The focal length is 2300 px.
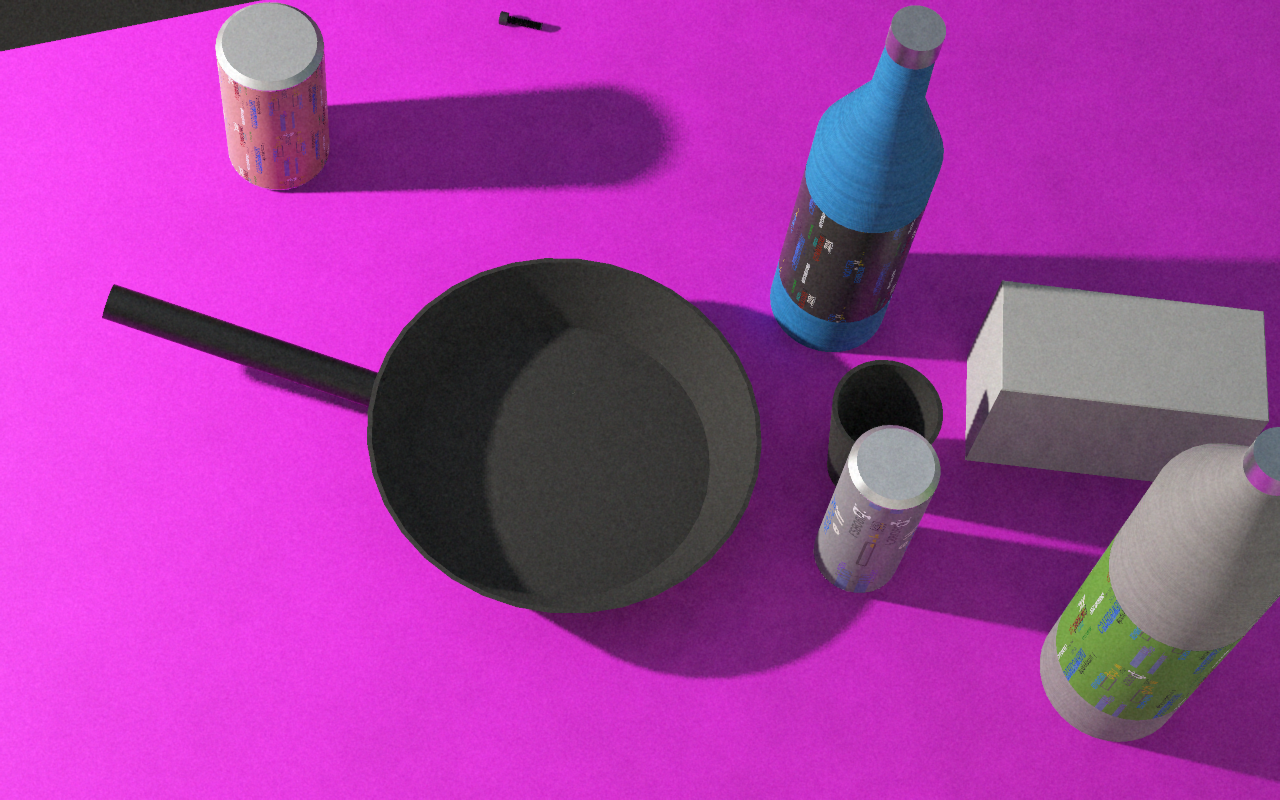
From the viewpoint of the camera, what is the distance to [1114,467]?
1.451m

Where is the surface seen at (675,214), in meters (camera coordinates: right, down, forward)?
(0.024, -0.123, 1.523)

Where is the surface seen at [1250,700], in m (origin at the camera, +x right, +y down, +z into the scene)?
(0.373, 0.184, 1.404)

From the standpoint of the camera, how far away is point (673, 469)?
1.434 metres

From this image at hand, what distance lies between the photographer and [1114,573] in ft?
4.110

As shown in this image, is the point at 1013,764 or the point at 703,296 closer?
the point at 1013,764

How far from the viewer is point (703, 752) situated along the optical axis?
4.452 feet

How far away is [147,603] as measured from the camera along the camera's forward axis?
1.367 meters

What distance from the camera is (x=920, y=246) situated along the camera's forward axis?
1.529 meters

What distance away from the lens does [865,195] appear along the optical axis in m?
1.320

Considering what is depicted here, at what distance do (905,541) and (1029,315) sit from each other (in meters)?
0.163

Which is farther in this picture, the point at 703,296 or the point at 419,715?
the point at 703,296

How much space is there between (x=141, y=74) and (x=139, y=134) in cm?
4.8

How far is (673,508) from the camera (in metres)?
1.422

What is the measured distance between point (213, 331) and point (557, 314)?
0.221 meters

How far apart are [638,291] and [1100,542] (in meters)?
0.330
